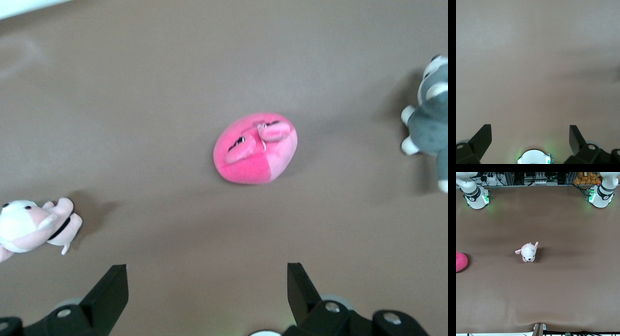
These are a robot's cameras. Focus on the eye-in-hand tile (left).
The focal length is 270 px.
In the wrist view, how should the gripper be shifted to sit in line with the pink round plush at pixel (x=255, y=148)?
(A) 7.1 centimetres to the left and 5.7 centimetres down
(B) 7.1 centimetres to the left and 5.7 centimetres up
(C) 7.1 centimetres to the right and 5.7 centimetres up
(D) 7.1 centimetres to the right and 5.7 centimetres down
Answer:
(C) 7.1 centimetres to the right and 5.7 centimetres up
Report the distance the pink round plush at pixel (x=255, y=148) lies ahead of the fingertips along the gripper's heading.
(A) 25.3 centimetres
(B) 76.1 centimetres
(C) 36.5 centimetres
(D) 52.7 centimetres
Answer:
(C) 36.5 centimetres
